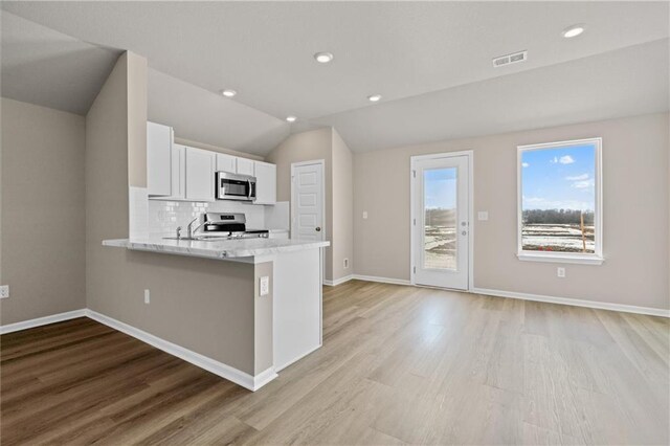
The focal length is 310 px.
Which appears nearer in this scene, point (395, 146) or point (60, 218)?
point (60, 218)

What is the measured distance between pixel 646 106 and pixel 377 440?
4.59 m

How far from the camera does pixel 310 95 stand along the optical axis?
12.8 feet

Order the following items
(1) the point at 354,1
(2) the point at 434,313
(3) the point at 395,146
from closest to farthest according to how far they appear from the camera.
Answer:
1. (1) the point at 354,1
2. (2) the point at 434,313
3. (3) the point at 395,146

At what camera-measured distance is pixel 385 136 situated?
5.08m

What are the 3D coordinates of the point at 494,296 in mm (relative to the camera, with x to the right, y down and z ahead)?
(2299, 1063, 4457)

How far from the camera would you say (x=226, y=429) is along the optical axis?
1.67 metres

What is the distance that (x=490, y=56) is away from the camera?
9.52 ft

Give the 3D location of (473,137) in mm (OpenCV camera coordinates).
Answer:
(2087, -1283, 4656)

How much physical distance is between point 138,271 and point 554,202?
16.7 ft

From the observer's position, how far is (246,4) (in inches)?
87.6

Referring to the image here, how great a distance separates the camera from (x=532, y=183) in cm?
438

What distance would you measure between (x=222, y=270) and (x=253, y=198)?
3.14 metres

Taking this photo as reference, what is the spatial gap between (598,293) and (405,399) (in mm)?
3491

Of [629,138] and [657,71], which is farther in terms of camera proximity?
[629,138]

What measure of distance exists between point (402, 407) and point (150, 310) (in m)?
2.32

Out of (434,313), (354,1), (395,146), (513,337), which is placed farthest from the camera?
(395,146)

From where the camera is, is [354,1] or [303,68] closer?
[354,1]

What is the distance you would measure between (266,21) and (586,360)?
12.1 ft

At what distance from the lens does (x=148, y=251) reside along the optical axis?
9.14 ft

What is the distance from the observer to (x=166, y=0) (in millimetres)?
2186

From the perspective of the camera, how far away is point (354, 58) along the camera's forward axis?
2945 millimetres

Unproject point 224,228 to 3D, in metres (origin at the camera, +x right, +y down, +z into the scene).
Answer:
(-1.79, 0.09, 5.02)
